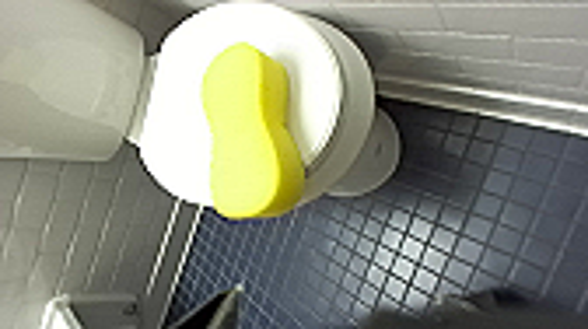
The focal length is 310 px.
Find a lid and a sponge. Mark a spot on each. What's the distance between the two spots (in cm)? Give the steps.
Lid: at (176, 113), depth ≈ 60.4 cm
Sponge: at (253, 131), depth ≈ 37.7 cm
Difference in the image plane ≈ 18.6 cm
Depth difference = 60.4 - 37.7 = 22.7 cm
Straight-line distance = √(difference in the image plane² + depth difference²) = √(18.6² + 22.7²) = 29.3 cm
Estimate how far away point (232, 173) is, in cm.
38.7
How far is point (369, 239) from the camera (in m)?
0.785
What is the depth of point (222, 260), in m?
1.110
